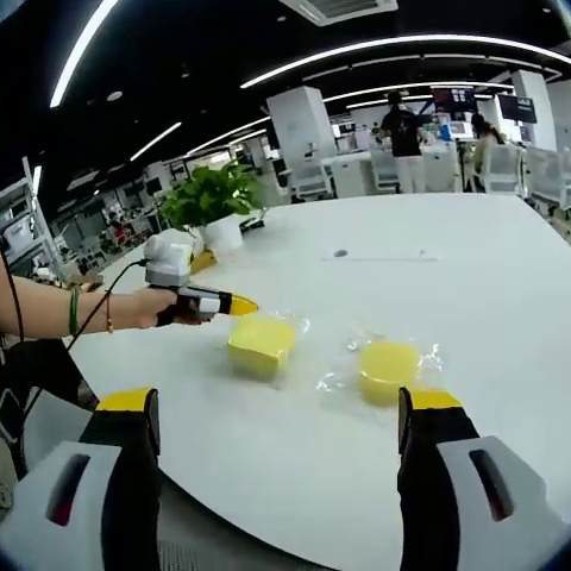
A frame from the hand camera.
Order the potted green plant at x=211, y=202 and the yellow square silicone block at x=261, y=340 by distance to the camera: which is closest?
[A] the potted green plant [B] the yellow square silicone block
B
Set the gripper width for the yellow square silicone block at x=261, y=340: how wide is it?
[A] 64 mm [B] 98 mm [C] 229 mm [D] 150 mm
B
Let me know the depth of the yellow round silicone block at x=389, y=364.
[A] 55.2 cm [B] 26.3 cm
B
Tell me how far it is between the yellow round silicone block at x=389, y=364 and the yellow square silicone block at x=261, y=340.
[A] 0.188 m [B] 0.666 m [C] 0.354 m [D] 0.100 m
A
